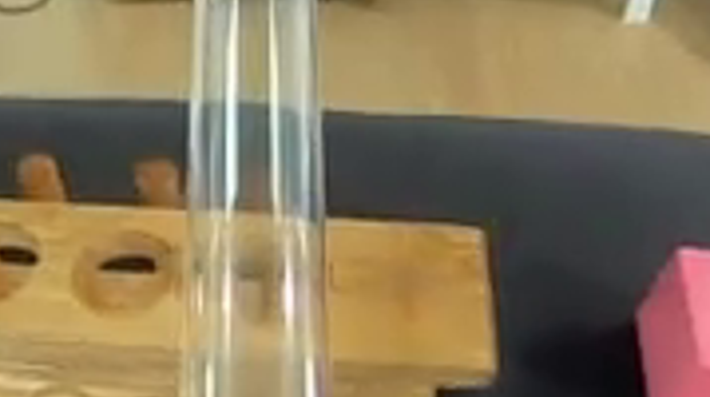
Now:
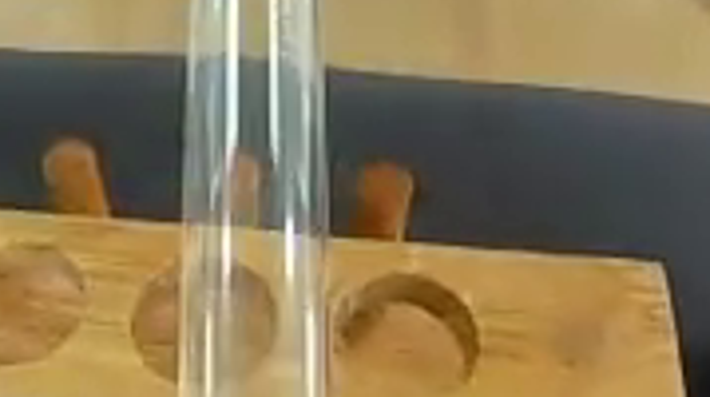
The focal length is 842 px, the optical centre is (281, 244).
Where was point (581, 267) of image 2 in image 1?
[410, 231]
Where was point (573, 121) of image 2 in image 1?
[481, 143]
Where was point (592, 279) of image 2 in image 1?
[418, 239]
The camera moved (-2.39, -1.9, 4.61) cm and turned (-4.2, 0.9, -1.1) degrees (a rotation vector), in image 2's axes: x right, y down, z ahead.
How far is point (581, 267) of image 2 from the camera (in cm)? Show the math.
Same point in image 1: (410, 231)
Lens distortion: too large to triangulate
Depth ≈ 12.9 cm
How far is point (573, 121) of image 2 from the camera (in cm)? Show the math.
Same point in image 1: (481, 143)
Lens distortion: too large to triangulate
Depth ≈ 26.0 cm
